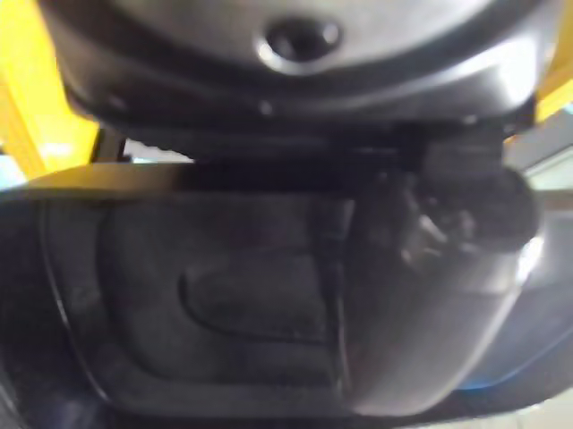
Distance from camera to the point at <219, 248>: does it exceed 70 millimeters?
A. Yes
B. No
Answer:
A
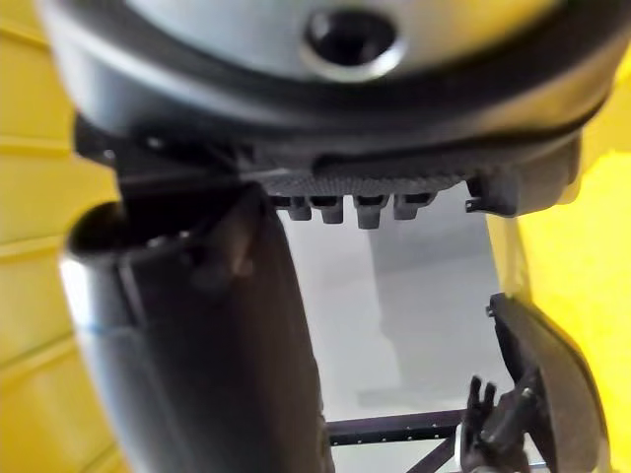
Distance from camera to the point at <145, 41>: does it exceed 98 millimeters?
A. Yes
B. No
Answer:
B
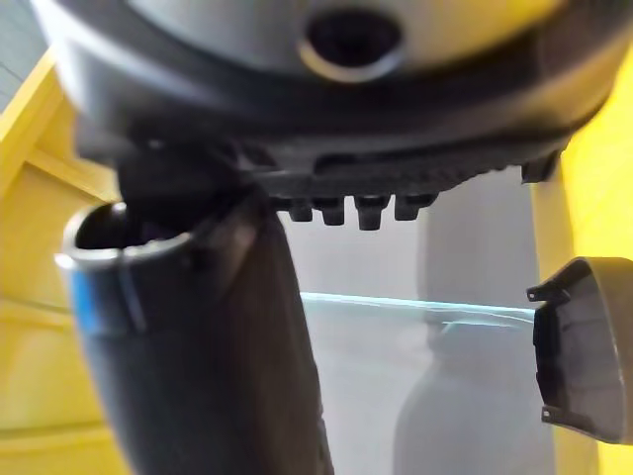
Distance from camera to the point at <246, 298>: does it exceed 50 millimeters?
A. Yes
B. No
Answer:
A
